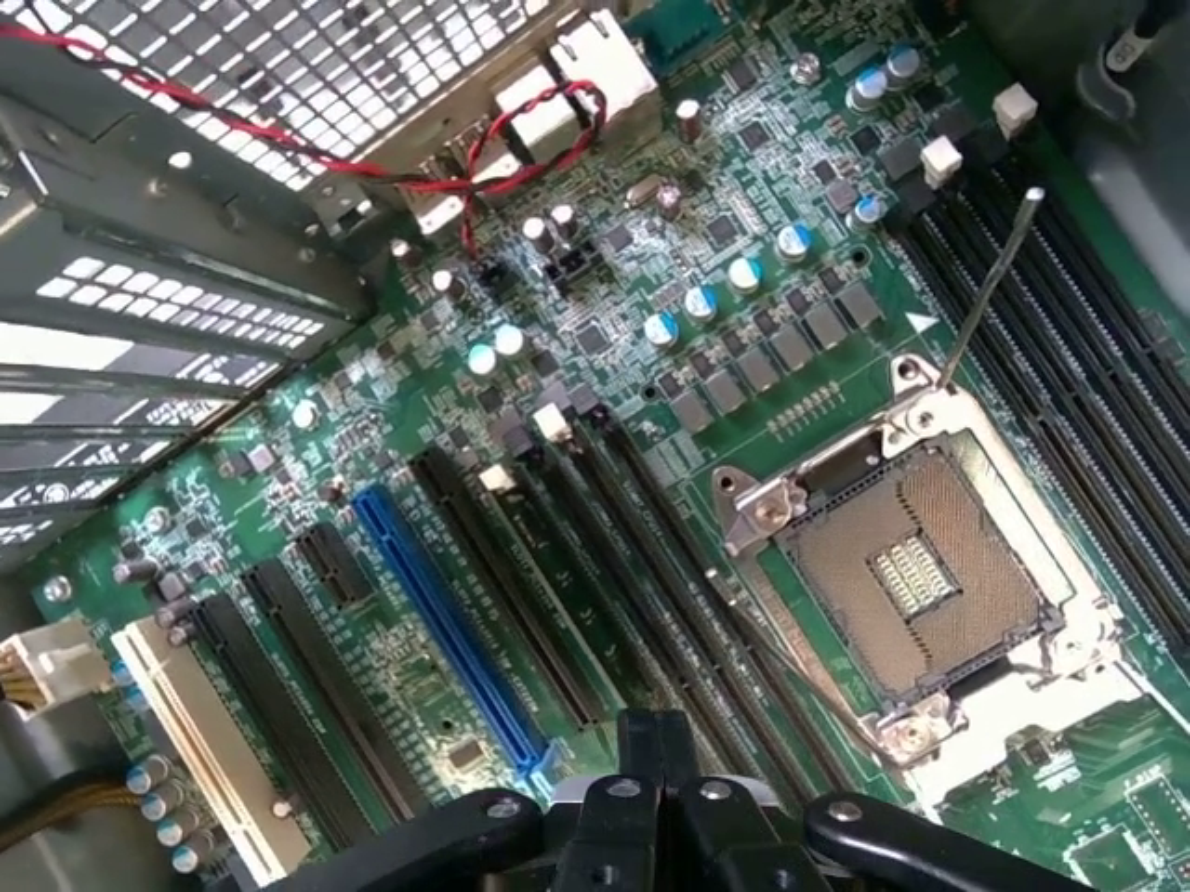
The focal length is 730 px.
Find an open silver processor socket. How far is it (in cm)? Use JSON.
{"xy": [921, 567], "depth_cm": 19.7}
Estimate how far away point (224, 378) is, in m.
0.20
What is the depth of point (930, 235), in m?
0.19
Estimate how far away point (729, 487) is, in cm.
20.5
